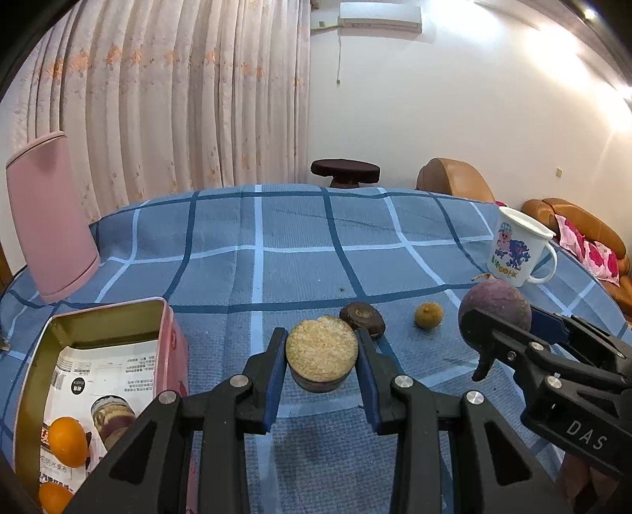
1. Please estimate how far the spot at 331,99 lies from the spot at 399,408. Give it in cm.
266.2 centimetres
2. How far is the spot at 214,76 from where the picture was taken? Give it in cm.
90.1 centimetres
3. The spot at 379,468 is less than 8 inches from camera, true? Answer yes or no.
yes
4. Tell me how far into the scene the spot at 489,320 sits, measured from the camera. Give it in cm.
10.1 centimetres
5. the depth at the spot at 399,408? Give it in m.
0.067 metres
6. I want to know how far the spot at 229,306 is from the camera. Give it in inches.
8.7 inches
